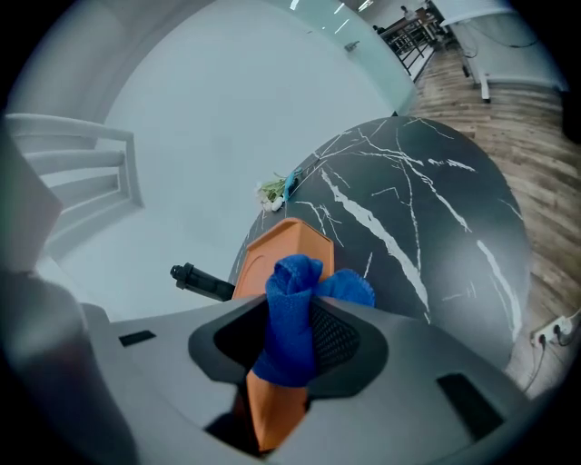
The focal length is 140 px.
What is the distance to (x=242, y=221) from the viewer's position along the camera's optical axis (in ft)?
2.277

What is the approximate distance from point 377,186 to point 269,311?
212 mm

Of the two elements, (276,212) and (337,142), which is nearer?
(337,142)

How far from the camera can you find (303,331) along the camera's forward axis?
0.306 feet

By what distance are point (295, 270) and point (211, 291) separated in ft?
1.394

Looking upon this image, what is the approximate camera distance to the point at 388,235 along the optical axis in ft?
0.443

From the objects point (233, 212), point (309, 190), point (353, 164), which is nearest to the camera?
point (353, 164)

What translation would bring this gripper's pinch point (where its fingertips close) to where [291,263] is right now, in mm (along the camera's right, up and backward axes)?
(7, 24, -9)

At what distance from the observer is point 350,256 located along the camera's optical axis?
6.46 inches

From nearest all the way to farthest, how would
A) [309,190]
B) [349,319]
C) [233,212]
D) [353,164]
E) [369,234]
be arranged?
[349,319]
[369,234]
[353,164]
[309,190]
[233,212]

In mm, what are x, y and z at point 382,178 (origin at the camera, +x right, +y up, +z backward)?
(138, 78, -179)

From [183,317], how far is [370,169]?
290mm

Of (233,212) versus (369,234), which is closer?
(369,234)

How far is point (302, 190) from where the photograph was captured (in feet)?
1.324

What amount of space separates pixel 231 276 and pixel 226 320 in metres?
0.575

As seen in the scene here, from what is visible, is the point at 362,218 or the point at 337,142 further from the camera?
the point at 337,142

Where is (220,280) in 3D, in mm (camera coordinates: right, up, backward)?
(-249, -176, -432)

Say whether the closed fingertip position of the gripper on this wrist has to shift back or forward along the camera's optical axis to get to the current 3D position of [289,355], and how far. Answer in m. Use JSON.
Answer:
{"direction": "back", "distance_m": 0.021}

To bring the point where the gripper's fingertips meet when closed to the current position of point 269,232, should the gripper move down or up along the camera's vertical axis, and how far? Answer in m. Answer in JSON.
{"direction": "up", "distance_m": 0.049}

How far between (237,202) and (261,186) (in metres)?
0.242

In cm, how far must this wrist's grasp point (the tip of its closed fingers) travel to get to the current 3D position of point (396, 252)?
11.9

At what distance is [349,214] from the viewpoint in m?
0.201

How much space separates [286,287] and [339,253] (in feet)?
0.339

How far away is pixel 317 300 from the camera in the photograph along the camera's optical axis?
9.6 centimetres

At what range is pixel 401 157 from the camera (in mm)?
162

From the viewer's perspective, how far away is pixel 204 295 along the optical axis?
38.9 centimetres

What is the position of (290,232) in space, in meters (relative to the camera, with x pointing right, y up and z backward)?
(-0.001, -0.003, -0.163)
